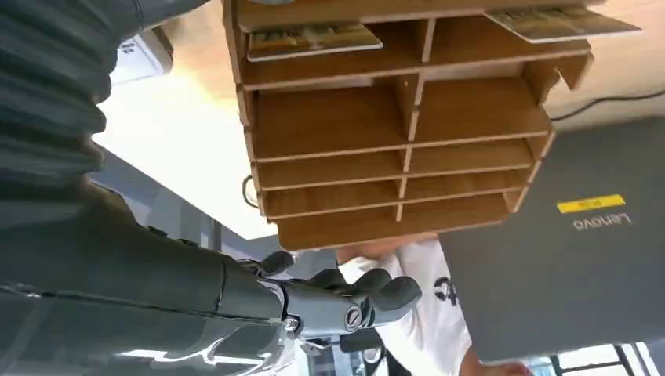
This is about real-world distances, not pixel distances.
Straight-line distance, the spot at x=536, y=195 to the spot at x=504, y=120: 21.6cm.
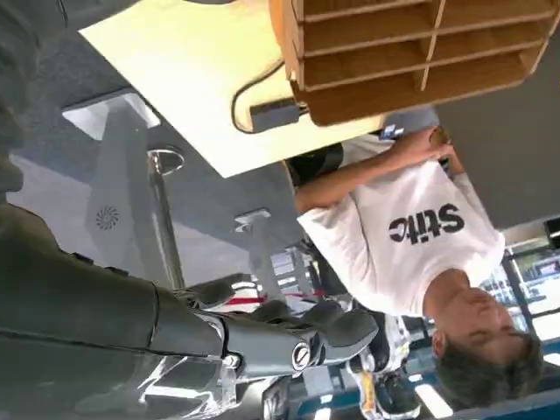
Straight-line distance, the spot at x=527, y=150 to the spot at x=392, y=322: 194.0cm.
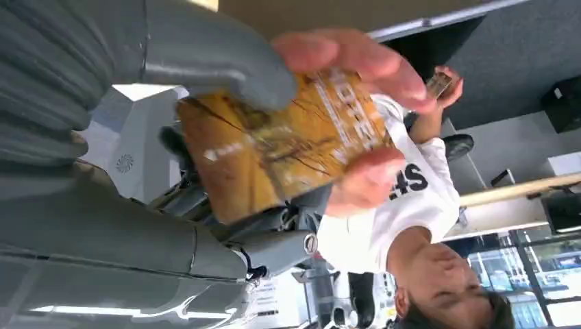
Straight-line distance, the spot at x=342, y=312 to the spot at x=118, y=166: 142.0cm.
